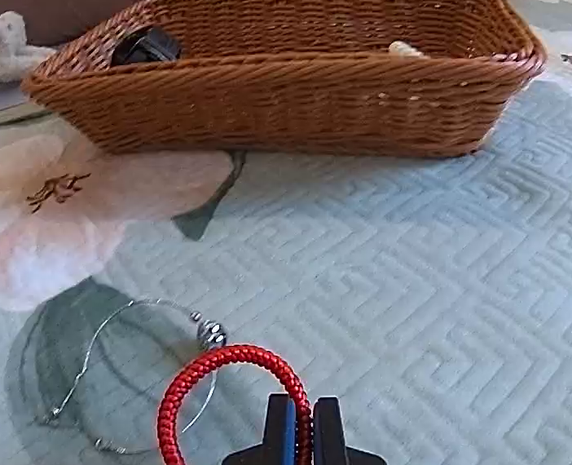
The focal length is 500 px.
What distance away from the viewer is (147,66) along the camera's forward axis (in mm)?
235

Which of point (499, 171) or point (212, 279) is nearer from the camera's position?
point (212, 279)

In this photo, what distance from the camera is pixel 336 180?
0.246 meters

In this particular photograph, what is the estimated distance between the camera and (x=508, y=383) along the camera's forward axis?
14.8cm

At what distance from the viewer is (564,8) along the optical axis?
0.495 m

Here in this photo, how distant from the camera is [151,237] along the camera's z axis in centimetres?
23.1

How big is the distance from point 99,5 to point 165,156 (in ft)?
1.087

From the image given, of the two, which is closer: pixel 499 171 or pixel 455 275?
pixel 455 275

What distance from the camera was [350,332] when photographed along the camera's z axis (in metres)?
0.173

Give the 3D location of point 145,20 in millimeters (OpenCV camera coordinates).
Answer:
(-116, -176, 377)

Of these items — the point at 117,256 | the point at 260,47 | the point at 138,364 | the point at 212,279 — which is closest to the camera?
the point at 138,364

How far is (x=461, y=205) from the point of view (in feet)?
0.722

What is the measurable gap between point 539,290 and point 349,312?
0.075 meters

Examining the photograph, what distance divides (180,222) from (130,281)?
0.041m

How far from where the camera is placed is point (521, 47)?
0.716 feet

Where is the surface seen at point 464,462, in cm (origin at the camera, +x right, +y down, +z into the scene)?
(5.3, 6.7, 13.0)

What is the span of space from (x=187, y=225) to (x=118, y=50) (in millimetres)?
150

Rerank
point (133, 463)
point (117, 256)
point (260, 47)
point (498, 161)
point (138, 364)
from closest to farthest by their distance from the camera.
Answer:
point (133, 463) < point (138, 364) < point (117, 256) < point (498, 161) < point (260, 47)

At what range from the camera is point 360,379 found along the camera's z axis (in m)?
0.157

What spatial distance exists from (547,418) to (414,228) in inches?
3.96

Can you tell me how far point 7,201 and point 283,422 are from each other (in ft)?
0.846

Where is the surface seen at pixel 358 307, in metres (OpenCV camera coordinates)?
(0.027, 0.027, 0.181)
